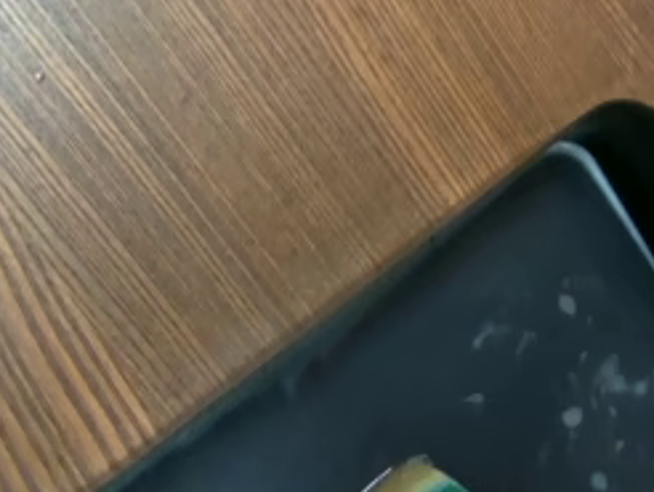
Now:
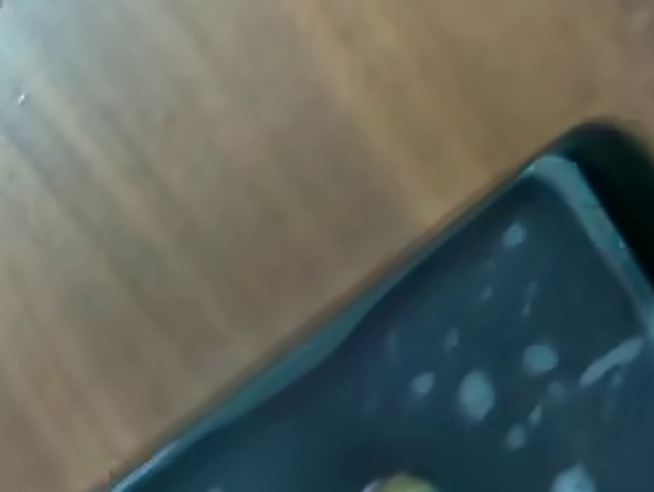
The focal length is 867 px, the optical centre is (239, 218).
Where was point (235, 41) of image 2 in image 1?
[251, 19]
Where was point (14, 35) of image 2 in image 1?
[29, 13]
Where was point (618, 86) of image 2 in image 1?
[638, 65]
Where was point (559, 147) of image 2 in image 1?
[580, 129]
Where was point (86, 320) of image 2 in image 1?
[102, 300]
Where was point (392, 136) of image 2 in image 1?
[409, 116]
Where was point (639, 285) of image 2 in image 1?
out of view
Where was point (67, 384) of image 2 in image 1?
[83, 364]
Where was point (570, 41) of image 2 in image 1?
[589, 19]
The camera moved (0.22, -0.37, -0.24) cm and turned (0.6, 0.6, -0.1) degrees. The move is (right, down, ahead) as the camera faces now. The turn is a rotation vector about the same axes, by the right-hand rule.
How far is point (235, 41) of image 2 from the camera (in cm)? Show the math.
Same point in image 1: (251, 19)
Lens distortion: small
Corrected for the turn = (251, 19) rotated by (-0.6, -0.6, 0.1) degrees = (242, 29)
Shift in y = 29 − 41 = -12 px
Pixels from centre = 29 − 218 = -189 px
Depth = (focal length × move down − pixels from centre × move ahead) / shift = (867 × (-0.37) − (-189) × (-0.24)) / (-12) = (-320.79 − 45.36) / (-12) = -366.15 / (-12) = 30.5 cm
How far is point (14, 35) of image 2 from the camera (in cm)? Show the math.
Same point in image 1: (29, 13)
Lens distortion: small
Corrected for the turn = (29, 13) rotated by (-0.6, -0.6, 0.1) degrees = (20, 22)
Shift in y = 22 − 35 = -13 px
Pixels from centre = 22 − 218 = -196 px
Depth = (focal length × move down − pixels from centre × move ahead) / shift = (867 × (-0.37) − (-196) × (-0.24)) / (-13) = (-320.79 − 47.04) / (-13) = -367.83 / (-13) = 28.3 cm
